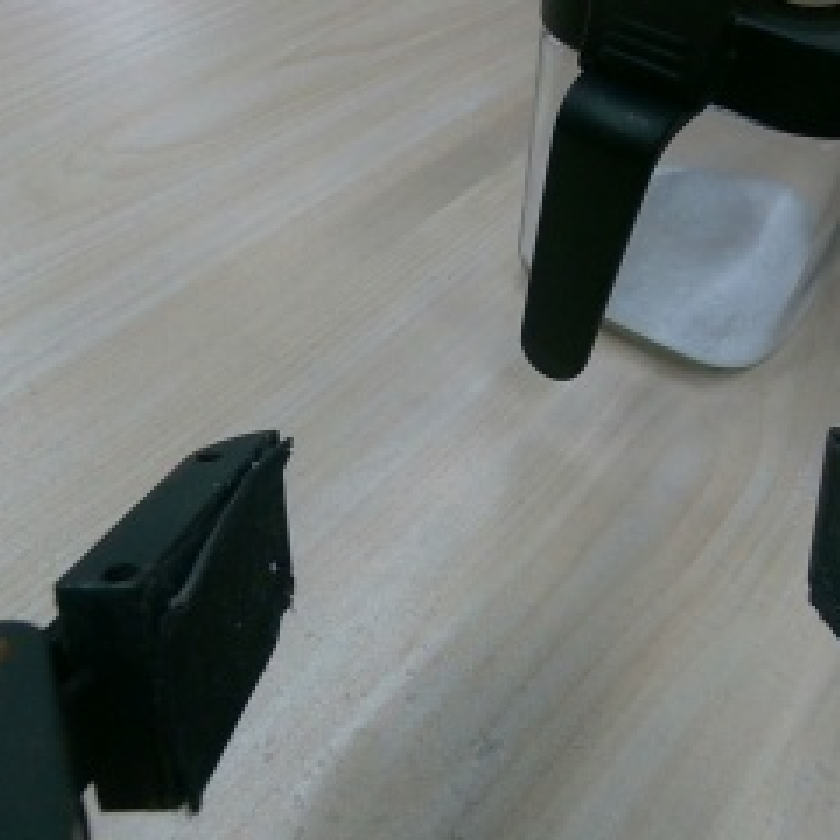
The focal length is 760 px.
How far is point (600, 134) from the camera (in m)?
0.123
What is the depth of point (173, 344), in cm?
18.5
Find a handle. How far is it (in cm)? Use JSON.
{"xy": [621, 124], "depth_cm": 12.2}
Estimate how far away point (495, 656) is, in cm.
14.3
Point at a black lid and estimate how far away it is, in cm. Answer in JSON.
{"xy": [810, 68], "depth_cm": 12.2}
